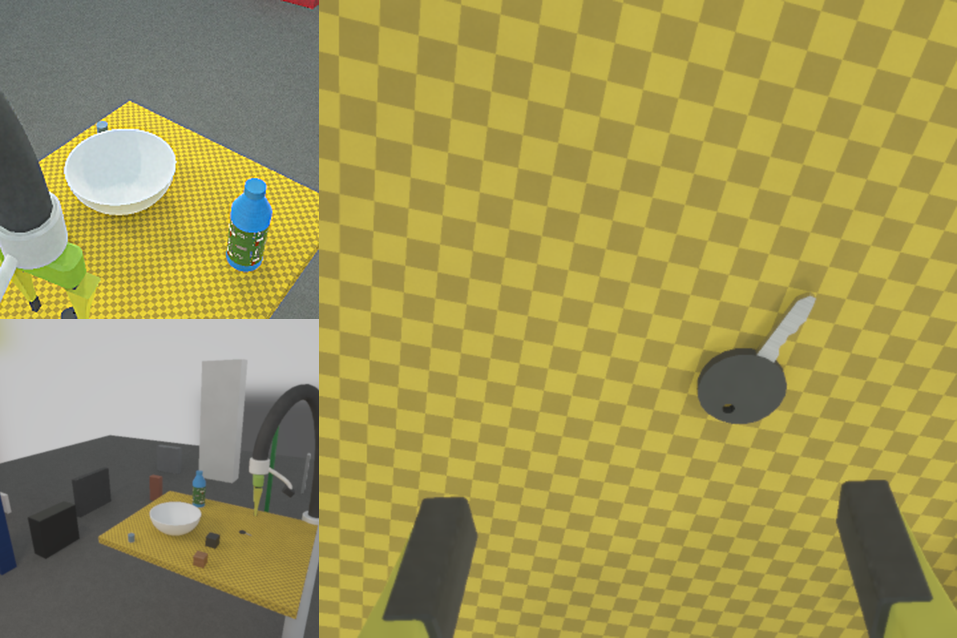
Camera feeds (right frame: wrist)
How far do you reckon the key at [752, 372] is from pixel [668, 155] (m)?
0.071 meters.
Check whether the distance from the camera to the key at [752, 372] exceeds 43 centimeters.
No.
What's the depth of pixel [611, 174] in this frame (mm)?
177 millimeters.
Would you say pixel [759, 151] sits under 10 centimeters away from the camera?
No.
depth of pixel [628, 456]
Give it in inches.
9.1 inches.
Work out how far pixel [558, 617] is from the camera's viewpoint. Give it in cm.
27.9 centimeters.
